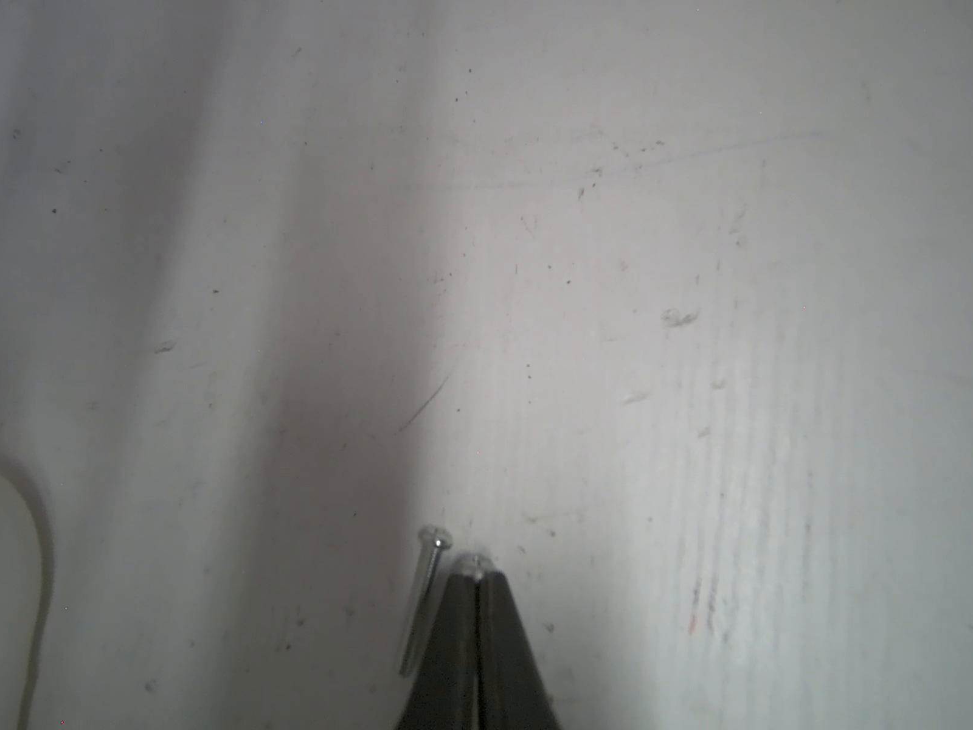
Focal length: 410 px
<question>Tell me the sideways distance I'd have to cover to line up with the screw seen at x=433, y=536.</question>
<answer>left by 11 millimeters</answer>
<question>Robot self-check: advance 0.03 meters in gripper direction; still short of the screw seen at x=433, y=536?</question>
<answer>no</answer>
